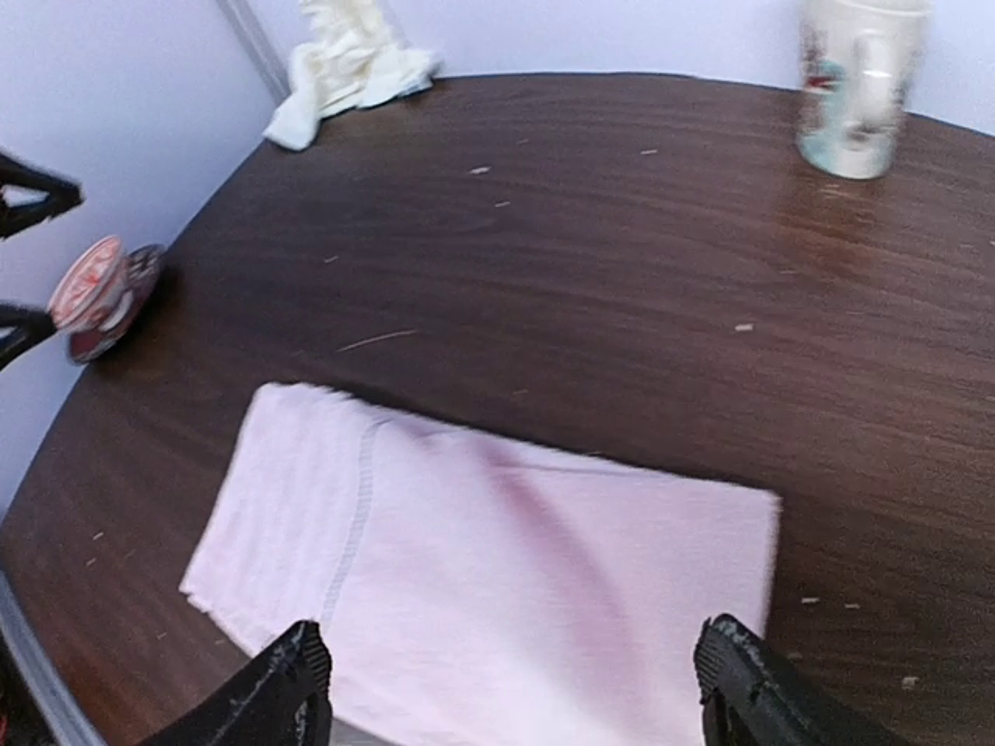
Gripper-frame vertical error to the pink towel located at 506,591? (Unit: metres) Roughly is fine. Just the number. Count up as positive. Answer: -0.09
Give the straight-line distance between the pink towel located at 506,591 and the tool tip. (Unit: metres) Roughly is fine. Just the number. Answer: 0.14
